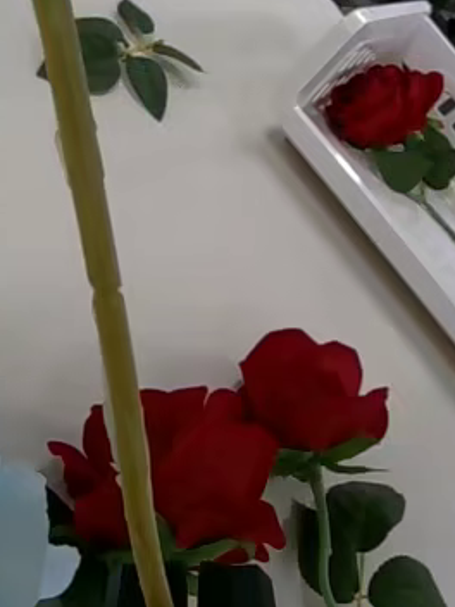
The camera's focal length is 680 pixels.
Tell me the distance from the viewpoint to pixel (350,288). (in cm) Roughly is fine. I'd estimate 54 centimeters.
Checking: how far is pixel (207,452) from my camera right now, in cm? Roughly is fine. Looks like 26 centimeters.
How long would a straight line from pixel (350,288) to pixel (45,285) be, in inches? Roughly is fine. Roughly 11 inches in a straight line.
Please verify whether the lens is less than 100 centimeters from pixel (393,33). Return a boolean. true
